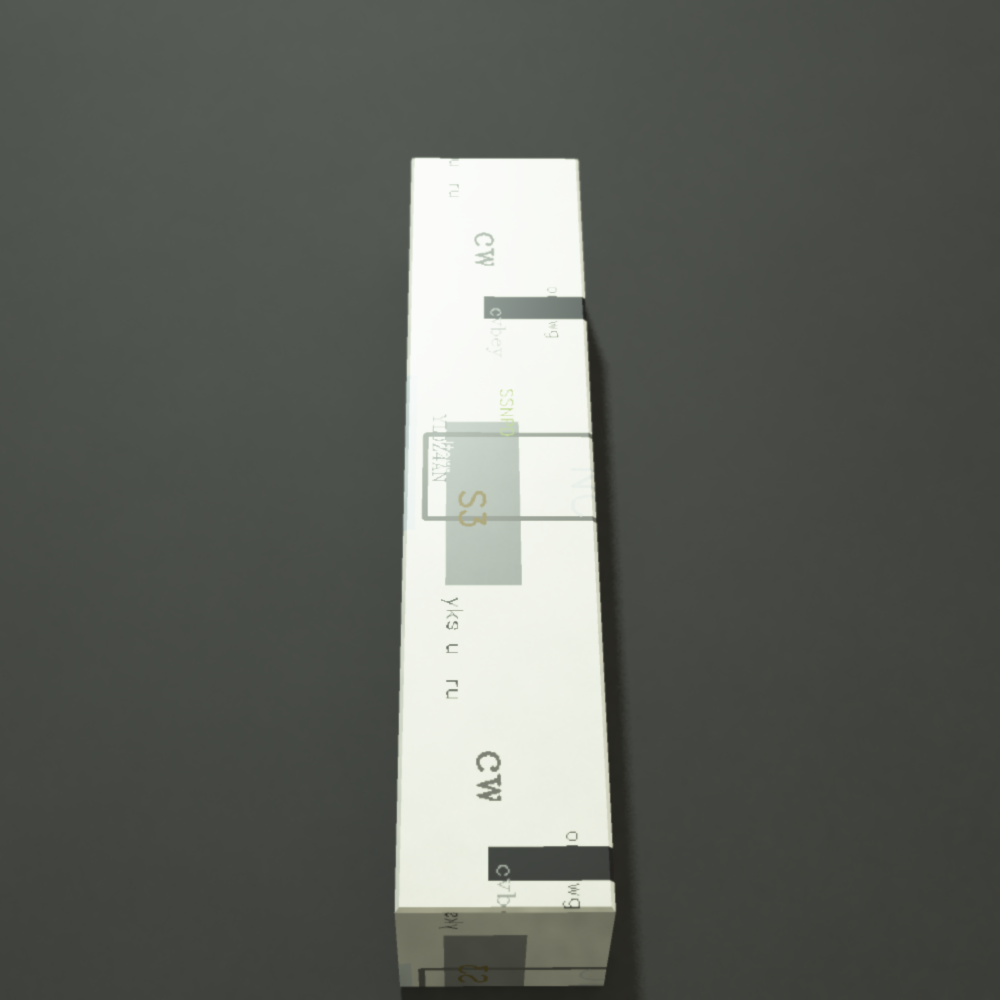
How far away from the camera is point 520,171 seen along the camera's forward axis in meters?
0.457

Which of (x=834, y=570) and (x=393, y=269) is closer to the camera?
(x=834, y=570)

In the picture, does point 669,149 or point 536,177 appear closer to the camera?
point 536,177

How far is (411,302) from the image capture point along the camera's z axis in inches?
17.03

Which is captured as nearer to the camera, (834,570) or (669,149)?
(834,570)

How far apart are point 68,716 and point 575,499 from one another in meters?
0.121

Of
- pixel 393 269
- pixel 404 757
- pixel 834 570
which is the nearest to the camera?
pixel 404 757

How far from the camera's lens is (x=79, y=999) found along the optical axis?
0.375 metres

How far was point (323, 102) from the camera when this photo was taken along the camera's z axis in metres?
0.526

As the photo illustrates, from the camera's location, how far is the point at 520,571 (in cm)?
39.0

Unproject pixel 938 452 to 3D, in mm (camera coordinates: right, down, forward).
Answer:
(107, -12, 458)

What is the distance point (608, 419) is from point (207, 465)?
98mm

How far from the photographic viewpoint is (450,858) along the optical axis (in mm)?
352

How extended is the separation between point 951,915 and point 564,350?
14.8cm

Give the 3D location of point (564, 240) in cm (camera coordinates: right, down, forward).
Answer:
(1.5, -6.1, 44.4)

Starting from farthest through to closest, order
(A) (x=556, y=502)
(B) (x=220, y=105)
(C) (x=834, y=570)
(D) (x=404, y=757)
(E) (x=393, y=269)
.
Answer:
(B) (x=220, y=105), (E) (x=393, y=269), (C) (x=834, y=570), (A) (x=556, y=502), (D) (x=404, y=757)

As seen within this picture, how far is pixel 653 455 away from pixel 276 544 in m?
0.093

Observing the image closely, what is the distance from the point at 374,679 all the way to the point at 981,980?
0.143 metres

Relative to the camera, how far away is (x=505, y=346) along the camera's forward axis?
42.5 centimetres

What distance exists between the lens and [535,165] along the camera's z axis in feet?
1.505

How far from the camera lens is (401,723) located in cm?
36.9

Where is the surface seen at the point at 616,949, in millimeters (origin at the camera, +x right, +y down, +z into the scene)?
(24, 92, 383)

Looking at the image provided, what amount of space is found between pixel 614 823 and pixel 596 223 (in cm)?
17.5
